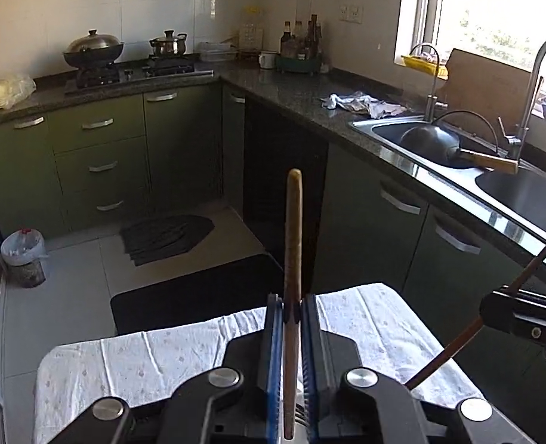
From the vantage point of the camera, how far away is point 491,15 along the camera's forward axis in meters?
1.065

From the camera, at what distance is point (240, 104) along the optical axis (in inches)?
62.47

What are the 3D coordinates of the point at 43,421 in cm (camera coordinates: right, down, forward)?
(-30.1, 25.9, 35.7)

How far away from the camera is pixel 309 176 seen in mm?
1233

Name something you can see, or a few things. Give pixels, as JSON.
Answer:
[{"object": "chopstick", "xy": [293, 256]}]

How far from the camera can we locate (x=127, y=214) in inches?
73.76

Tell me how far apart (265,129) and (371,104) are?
0.436 m

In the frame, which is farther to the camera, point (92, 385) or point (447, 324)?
point (447, 324)

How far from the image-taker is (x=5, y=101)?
1277 mm

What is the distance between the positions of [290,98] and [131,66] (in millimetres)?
1093

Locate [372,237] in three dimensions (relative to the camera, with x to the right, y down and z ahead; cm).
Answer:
(27.9, 4.3, 100.7)

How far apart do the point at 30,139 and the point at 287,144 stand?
3.863 feet

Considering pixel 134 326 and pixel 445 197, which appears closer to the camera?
pixel 445 197

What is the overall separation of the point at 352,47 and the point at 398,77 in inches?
12.97

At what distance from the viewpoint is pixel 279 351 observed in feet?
0.312

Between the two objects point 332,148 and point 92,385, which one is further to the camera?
point 332,148

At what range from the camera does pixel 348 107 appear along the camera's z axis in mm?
1237

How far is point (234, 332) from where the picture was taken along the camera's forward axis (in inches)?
20.64
